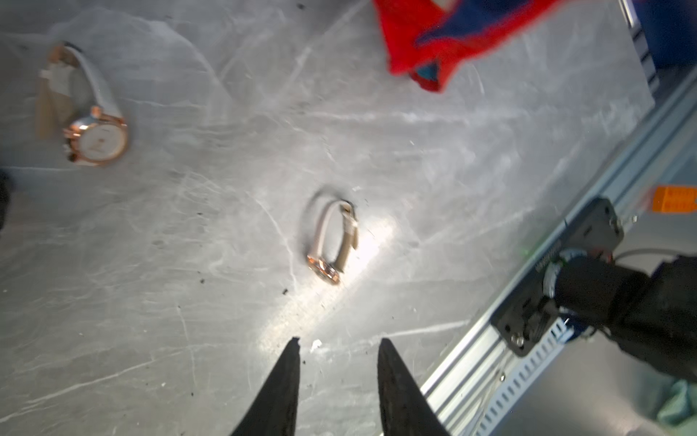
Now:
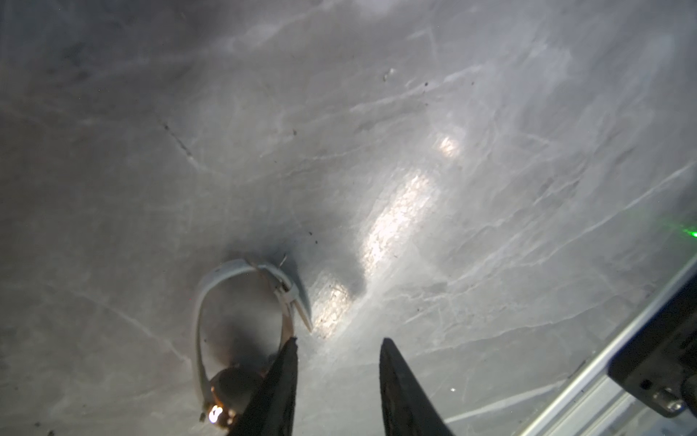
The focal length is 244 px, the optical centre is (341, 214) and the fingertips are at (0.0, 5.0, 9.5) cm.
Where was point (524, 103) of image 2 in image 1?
[458, 168]
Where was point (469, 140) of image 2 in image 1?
[436, 177]
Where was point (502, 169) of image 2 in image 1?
[447, 193]
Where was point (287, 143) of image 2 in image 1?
[367, 158]
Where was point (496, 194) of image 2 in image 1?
[443, 204]
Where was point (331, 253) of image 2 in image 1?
[371, 212]
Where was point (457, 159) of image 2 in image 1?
[430, 184]
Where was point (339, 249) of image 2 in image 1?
[375, 211]
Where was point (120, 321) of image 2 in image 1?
[269, 220]
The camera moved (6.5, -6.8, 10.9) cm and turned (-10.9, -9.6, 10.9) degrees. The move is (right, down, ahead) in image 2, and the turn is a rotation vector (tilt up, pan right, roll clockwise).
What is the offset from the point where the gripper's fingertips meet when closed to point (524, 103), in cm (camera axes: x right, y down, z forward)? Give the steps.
Same point in image 1: (458, 168)
Lens distortion: small, but non-square pixels can throw off triangulation
Depth ≈ 9.9 cm
Right of the camera ≈ 7.4 cm
Down from the camera ≈ -4.2 cm
From the fingertips = (right, down, depth) − fingertips = (7.4, -4.2, 9.9) − (0.0, 5.0, 9.5) = (7.4, -9.2, 0.4) cm
If I closed now, would that point be between the fingertips? no
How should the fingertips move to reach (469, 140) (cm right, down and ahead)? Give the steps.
Same point in image 1: (436, 177)
Lens distortion: small
With the camera's turn undone = (436, 177) rotated by (10.9, 9.6, -10.9) degrees = (479, 98)
Parallax in y = 98 − 140 = -42 px
Pixels from centre = 98 − 214 = -116 px
Depth = (focal length × move down − pixels from centre × move ahead) / parallax = (244 × (-6.8) − (-116) × 10.9) / (-42) = (-1659.2 − (-1264.4)) / (-42) = -394.8 / (-42) = 9.4 cm
Right of the camera ≈ 4.9 cm
Down from the camera ≈ -2.7 cm
From the fingertips = (right, down, depth) − fingertips = (4.9, -2.7, 9.4) − (0.0, 5.0, 9.5) = (4.9, -7.7, -0.1) cm
If I closed now, would that point be between the fingertips? no
